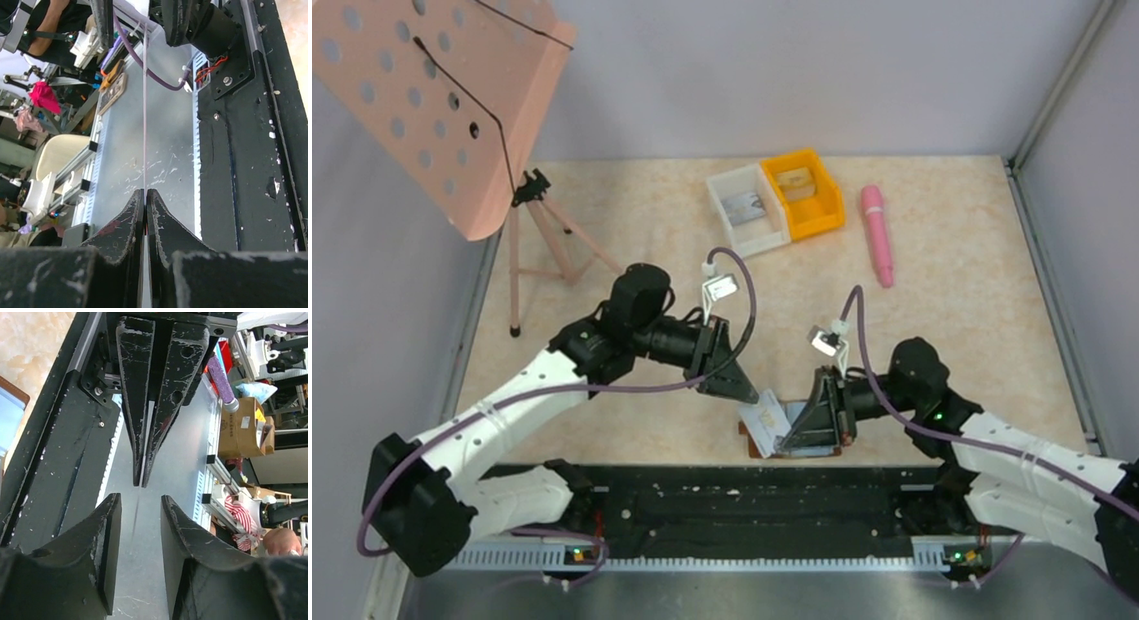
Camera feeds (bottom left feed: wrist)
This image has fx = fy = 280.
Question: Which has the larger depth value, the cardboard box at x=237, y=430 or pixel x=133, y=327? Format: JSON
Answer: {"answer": "cardboard box at x=237, y=430"}

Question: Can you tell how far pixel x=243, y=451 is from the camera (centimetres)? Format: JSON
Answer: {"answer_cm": 302.6}

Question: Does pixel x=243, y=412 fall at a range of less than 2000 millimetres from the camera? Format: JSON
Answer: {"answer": false}

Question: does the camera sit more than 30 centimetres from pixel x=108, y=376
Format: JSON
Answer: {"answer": true}

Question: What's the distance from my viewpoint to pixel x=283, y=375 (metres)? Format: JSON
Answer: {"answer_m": 4.623}

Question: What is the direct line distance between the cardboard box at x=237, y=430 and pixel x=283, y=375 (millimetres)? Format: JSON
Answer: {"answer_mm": 2268}

